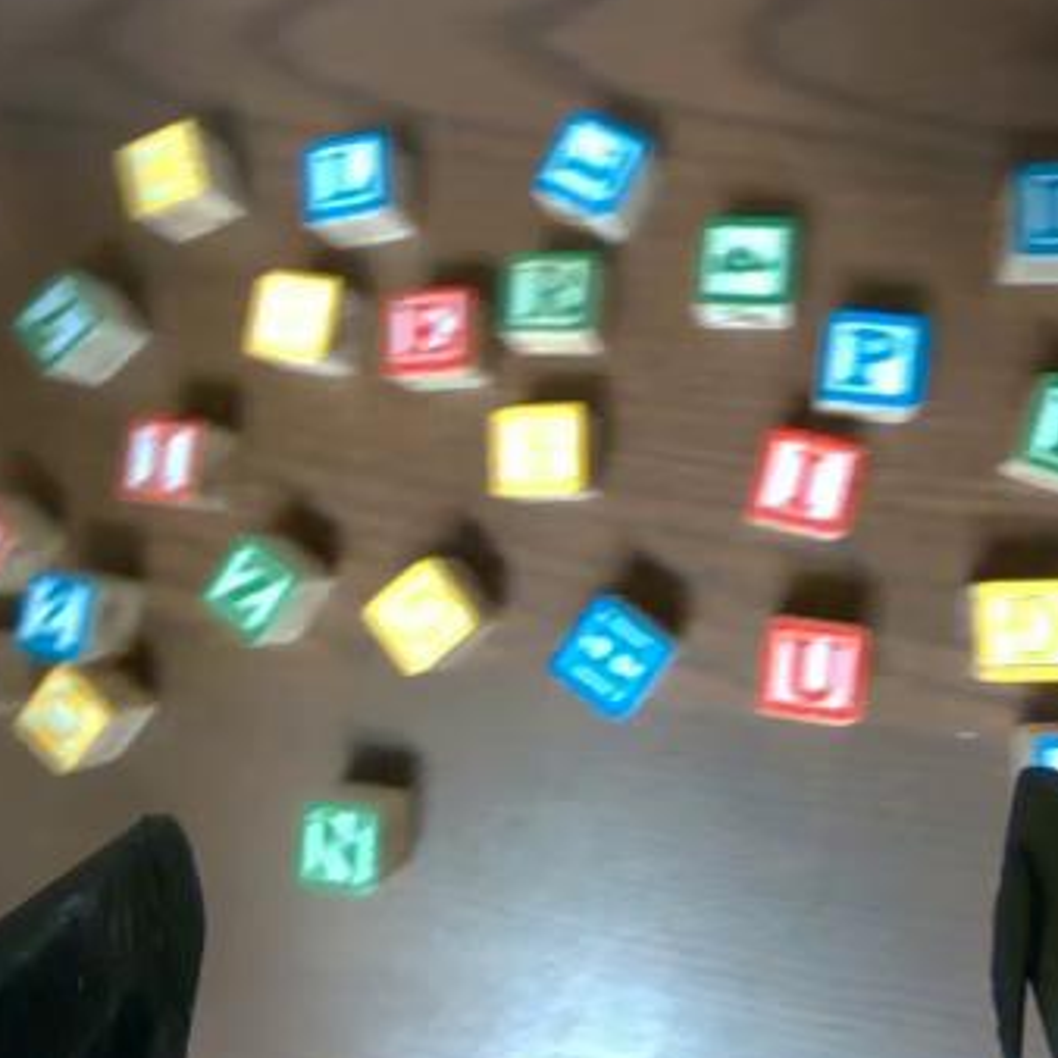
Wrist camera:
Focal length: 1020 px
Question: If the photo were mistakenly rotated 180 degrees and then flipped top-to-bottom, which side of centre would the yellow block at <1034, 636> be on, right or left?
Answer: left

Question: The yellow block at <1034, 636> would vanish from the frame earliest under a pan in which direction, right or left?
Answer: left

